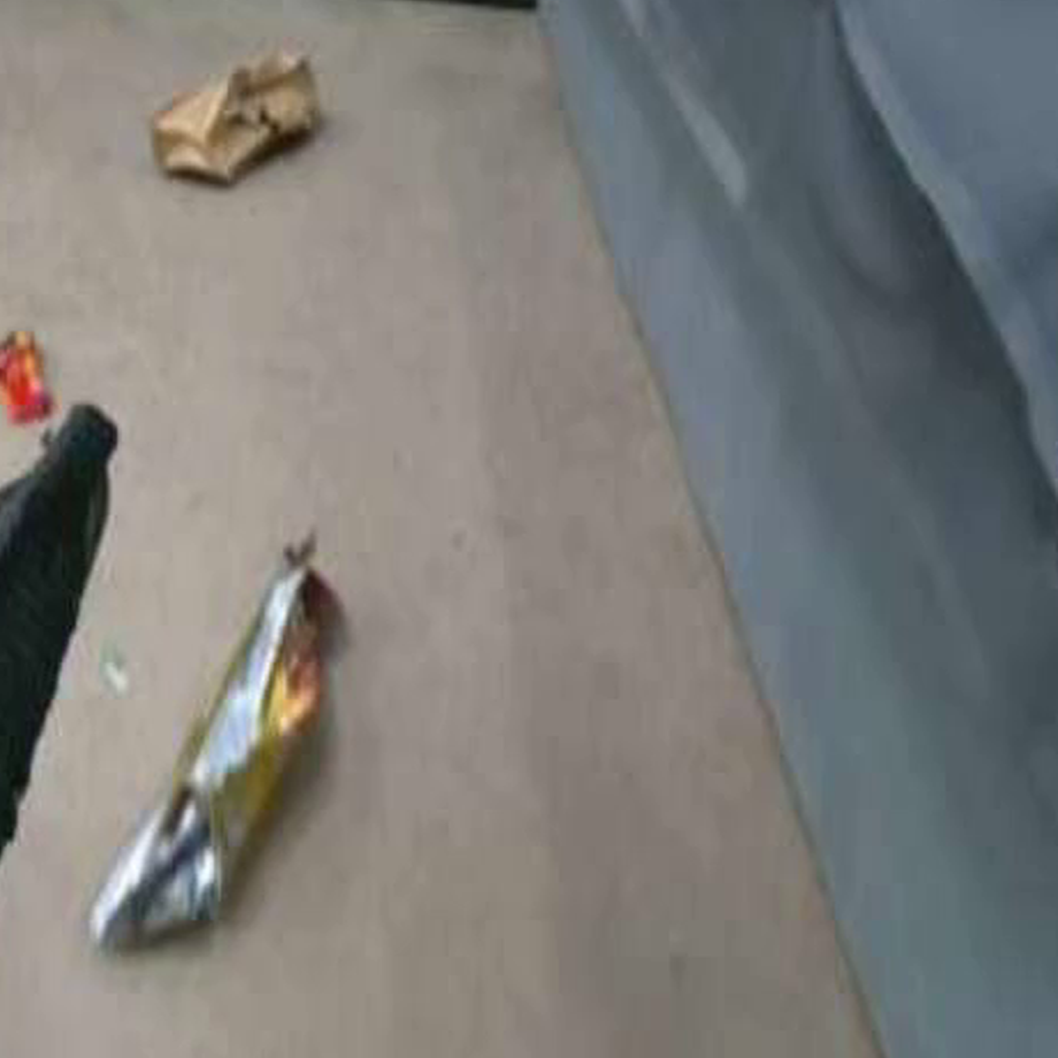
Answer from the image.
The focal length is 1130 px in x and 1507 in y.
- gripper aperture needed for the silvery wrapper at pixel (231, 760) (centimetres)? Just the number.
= 4.7
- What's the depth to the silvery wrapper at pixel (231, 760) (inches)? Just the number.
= 20.4
